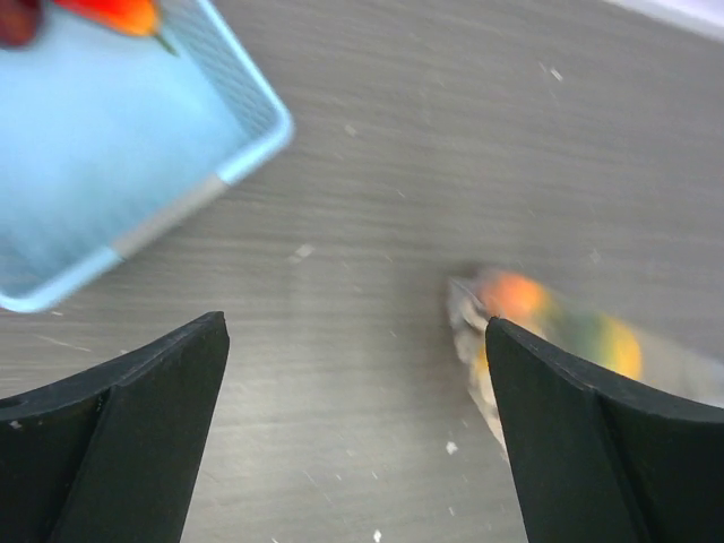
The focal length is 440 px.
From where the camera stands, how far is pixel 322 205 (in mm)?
399

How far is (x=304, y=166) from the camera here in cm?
39.5

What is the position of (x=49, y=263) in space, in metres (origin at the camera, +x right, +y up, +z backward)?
(-0.231, 0.008, -0.323)

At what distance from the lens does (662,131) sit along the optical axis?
552 millimetres

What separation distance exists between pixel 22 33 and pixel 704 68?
75.1 cm

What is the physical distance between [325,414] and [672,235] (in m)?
0.485

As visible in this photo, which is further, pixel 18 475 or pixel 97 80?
pixel 97 80

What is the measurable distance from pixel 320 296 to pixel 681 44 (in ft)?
1.894

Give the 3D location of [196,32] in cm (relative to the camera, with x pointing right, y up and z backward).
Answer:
(-12.1, 17.5, -32.0)

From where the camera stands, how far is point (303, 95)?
0.396 m

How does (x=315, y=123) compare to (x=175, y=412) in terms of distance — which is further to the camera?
(x=315, y=123)

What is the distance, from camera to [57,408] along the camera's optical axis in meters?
0.070

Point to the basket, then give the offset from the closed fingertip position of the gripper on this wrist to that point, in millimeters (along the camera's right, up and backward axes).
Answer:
[102,146], offset (-199, 115, -189)

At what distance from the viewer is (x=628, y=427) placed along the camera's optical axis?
7.0 cm

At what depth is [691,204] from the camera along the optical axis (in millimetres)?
568

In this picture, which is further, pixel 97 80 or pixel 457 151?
pixel 457 151

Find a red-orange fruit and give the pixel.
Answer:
[113,14]

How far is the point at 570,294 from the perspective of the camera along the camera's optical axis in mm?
494

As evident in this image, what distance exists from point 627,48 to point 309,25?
39.8cm
